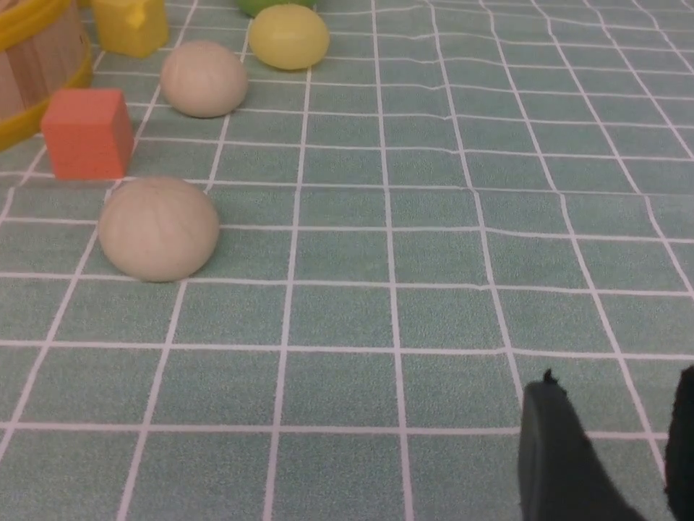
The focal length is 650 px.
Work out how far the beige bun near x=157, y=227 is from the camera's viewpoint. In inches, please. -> 11.0 in
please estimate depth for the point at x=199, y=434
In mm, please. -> 240 mm
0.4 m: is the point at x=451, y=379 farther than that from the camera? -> No
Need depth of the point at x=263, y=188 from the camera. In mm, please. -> 354 mm
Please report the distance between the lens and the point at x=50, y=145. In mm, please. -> 338 mm
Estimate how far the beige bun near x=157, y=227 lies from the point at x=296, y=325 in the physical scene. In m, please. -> 0.071 m
